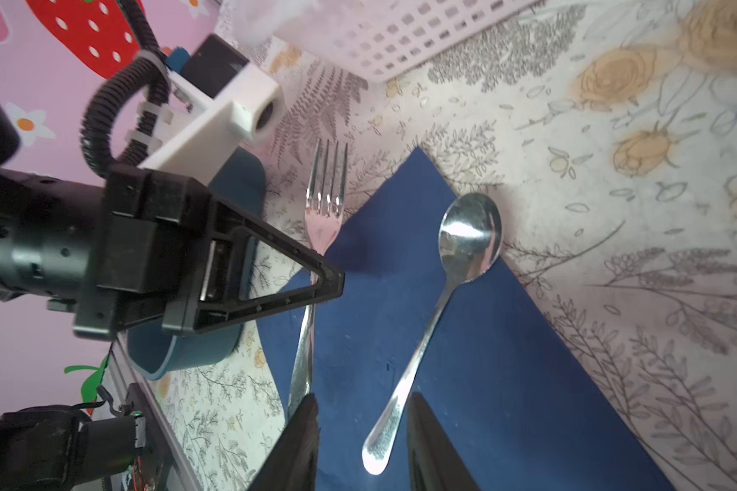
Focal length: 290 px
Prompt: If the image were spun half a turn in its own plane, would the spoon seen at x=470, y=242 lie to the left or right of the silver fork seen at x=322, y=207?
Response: left

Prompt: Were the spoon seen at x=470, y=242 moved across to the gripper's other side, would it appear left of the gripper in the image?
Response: yes

